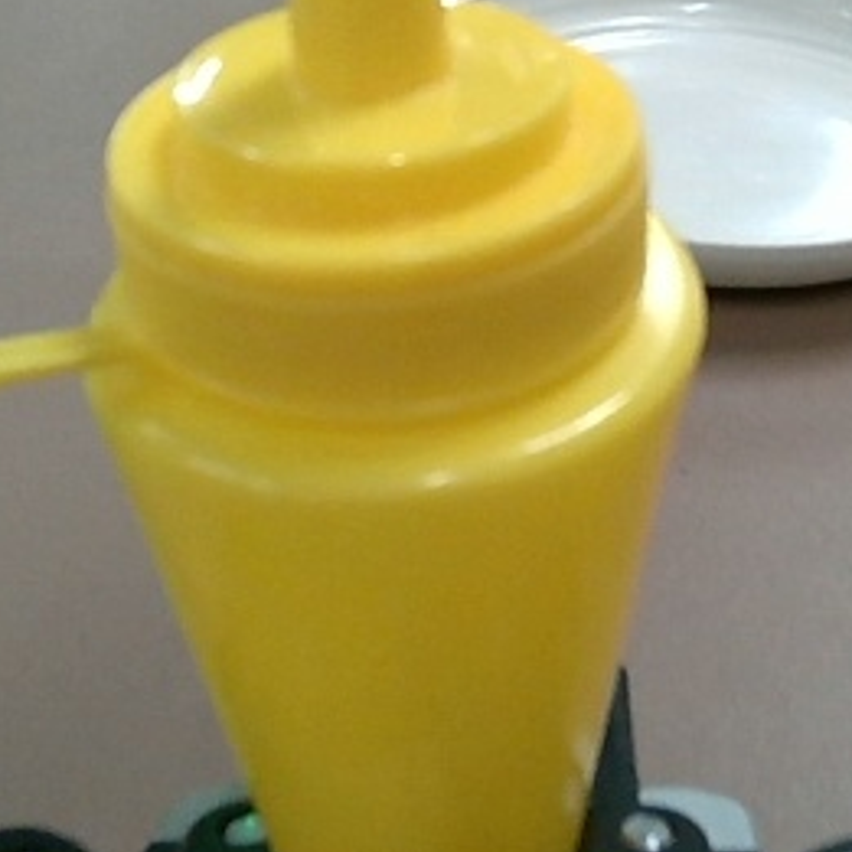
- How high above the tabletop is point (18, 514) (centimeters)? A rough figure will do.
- Approx. 0 cm
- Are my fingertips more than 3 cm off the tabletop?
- Yes
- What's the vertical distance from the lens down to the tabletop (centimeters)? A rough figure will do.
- Approx. 19 cm
